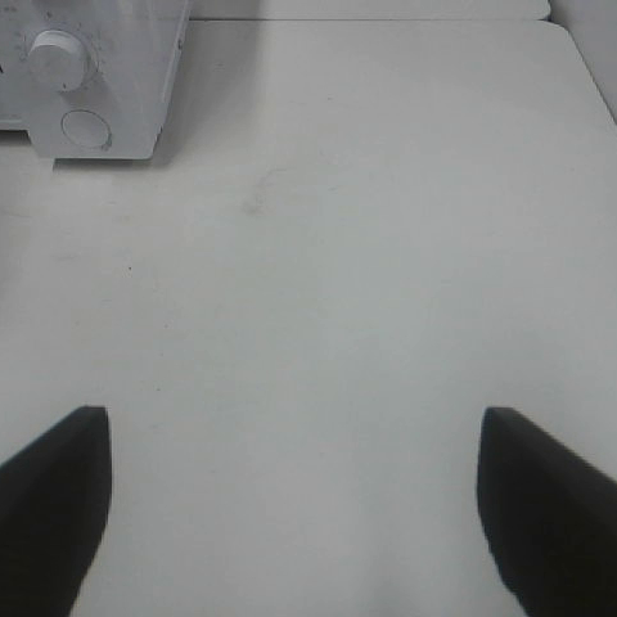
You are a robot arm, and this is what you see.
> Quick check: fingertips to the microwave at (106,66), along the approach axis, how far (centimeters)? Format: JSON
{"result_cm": 37.6}
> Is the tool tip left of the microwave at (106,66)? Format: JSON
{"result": false}
